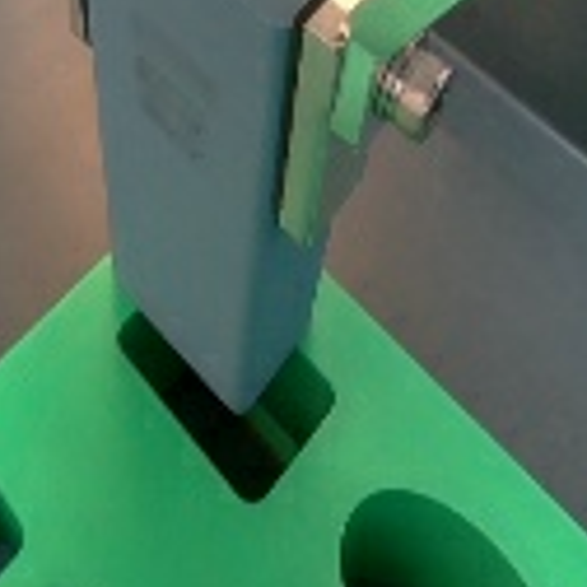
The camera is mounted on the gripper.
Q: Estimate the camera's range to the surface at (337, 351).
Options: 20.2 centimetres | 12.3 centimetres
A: 20.2 centimetres
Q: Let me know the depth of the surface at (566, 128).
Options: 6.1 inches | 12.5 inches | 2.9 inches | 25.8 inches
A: 12.5 inches
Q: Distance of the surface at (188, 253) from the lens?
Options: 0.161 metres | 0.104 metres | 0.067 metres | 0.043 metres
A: 0.161 metres
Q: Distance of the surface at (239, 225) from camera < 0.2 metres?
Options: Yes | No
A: Yes
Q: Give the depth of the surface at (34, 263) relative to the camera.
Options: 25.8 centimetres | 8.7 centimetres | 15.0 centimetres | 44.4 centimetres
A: 25.8 centimetres
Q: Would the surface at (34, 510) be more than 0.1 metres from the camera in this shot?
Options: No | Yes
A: Yes
